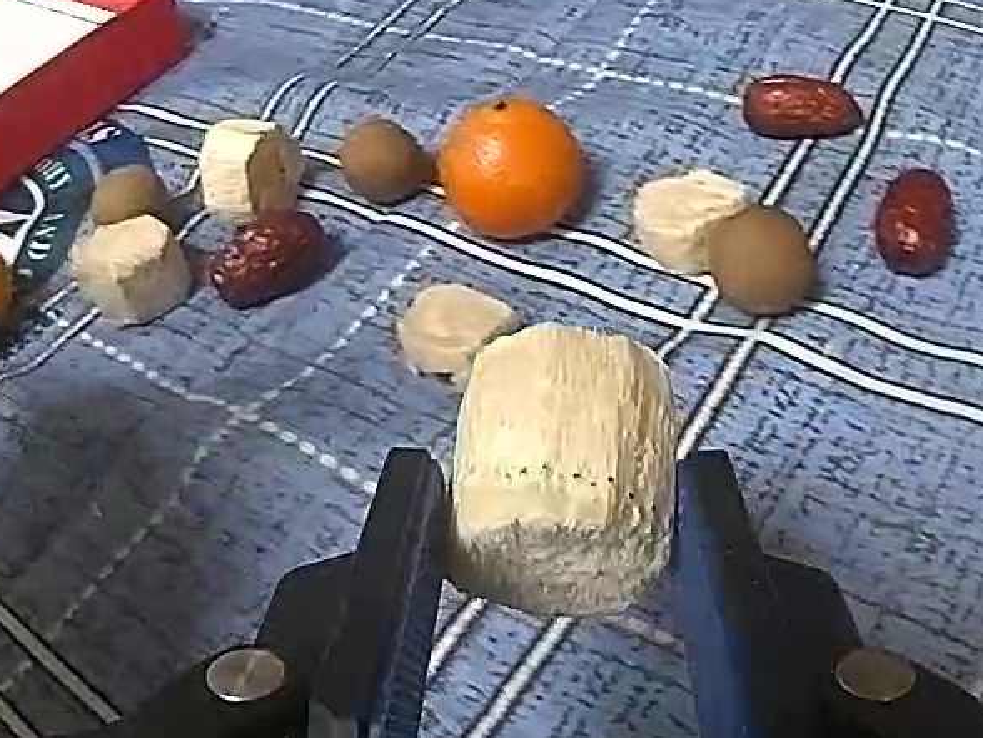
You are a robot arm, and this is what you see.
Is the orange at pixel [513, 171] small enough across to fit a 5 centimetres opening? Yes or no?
yes

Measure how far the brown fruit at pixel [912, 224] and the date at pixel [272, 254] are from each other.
15.2 centimetres

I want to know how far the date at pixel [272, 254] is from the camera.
24.5 centimetres

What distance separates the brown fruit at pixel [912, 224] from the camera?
22.5 centimetres

